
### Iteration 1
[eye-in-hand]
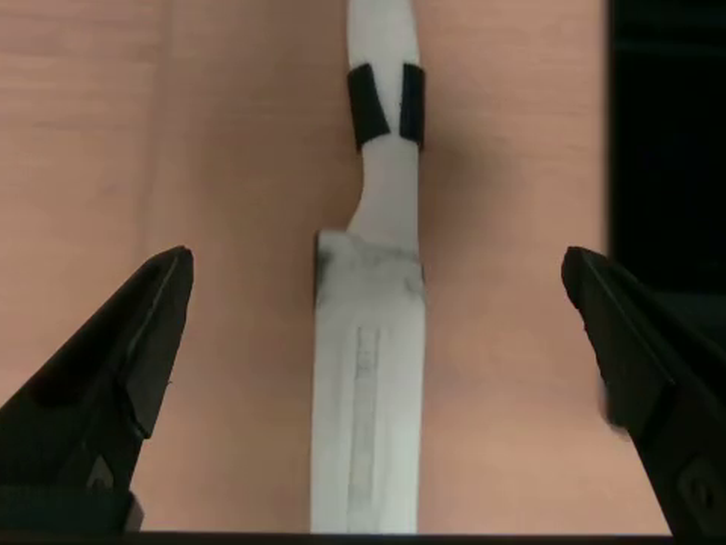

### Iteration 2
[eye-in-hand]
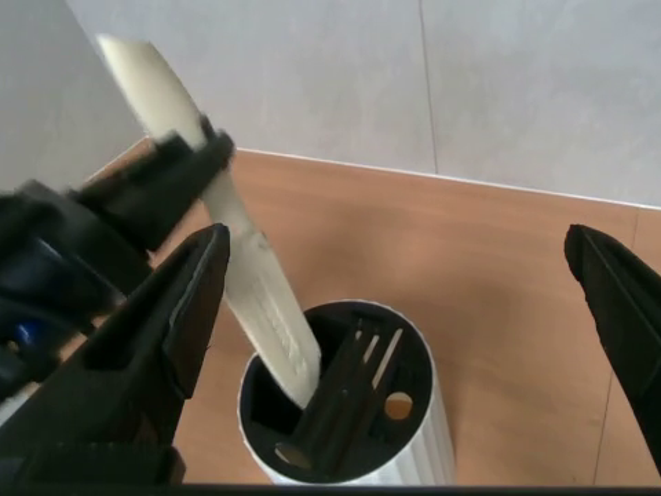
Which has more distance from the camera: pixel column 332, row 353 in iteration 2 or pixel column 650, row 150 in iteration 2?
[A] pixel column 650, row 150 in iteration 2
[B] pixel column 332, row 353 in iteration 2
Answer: A
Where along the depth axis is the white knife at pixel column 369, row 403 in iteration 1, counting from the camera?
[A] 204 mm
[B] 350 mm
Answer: A
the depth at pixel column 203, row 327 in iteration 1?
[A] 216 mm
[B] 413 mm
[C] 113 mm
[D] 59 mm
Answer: A
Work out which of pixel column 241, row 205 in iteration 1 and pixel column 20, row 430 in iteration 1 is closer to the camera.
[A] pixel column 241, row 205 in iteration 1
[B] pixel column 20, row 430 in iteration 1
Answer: B
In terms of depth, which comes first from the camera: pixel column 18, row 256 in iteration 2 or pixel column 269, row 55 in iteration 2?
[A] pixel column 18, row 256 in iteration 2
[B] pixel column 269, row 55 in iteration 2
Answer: A
